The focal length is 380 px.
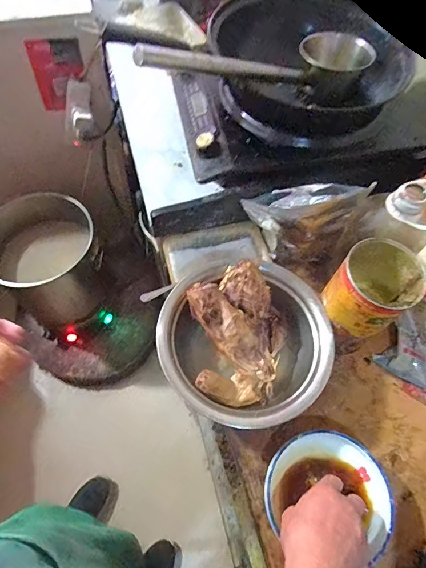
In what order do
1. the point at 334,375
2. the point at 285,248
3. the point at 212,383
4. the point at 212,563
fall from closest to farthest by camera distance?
the point at 212,383 < the point at 334,375 < the point at 285,248 < the point at 212,563

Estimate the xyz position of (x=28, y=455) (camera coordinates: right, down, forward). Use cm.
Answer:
(-63.9, 59.2, 132.4)

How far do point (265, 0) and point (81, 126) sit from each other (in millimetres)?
587

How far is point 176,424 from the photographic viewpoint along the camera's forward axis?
141.4 centimetres

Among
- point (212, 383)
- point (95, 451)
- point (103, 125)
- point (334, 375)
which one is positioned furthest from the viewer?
point (95, 451)

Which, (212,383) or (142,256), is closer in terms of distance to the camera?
(212,383)

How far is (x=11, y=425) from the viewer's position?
130.3 centimetres

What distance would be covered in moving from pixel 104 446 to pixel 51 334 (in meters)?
0.45

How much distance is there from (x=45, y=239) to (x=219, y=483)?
3.258 ft

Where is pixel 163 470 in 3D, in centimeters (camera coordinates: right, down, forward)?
(-18.0, 67.1, 137.6)

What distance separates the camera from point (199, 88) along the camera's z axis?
0.68 m

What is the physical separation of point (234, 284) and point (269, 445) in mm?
239

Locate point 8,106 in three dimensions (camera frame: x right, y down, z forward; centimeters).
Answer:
(-54.2, -47.3, 101.7)

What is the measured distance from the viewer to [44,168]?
3.957 feet

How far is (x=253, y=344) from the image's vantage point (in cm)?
55.2

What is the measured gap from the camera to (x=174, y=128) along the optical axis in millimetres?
745

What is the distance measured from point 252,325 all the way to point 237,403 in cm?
11.3

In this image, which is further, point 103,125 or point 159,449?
point 159,449

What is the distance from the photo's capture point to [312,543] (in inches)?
15.54

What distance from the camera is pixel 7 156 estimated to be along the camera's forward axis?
1153 millimetres

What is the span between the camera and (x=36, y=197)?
1.16m

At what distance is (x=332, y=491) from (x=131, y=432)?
1105mm
